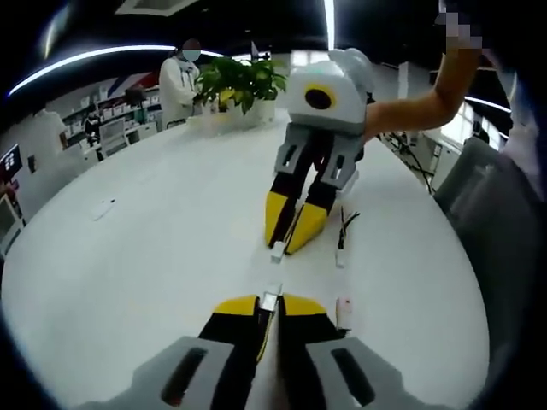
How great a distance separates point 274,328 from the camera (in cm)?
10.7

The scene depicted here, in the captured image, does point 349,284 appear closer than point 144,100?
Yes

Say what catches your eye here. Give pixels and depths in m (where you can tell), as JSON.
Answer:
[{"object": "spare cable", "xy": [343, 235]}, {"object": "potted plant", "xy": [239, 81], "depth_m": 0.509}, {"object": "socket", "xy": [279, 251], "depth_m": 0.158}, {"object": "white worktop", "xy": [154, 256], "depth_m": 0.152}, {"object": "small white plug", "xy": [272, 298], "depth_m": 0.118}]

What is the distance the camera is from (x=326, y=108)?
0.136 m

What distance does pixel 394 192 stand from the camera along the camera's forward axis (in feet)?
0.856

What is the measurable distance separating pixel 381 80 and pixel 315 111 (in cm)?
574.6

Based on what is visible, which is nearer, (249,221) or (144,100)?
(249,221)

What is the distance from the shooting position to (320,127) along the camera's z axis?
16.9 centimetres

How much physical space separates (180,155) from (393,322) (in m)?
0.517

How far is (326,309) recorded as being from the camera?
0.381 ft

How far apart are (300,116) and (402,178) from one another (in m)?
0.303

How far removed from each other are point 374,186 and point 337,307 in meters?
0.235

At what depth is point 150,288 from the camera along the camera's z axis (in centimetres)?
12.3

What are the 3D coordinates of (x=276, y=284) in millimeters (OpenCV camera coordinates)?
(4, 57, 135)

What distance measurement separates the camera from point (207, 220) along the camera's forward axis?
201mm

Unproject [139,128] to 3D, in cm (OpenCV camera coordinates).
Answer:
(-241.0, -152.5, 236.3)

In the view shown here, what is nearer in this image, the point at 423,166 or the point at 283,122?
the point at 283,122

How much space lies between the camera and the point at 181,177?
0.302 meters
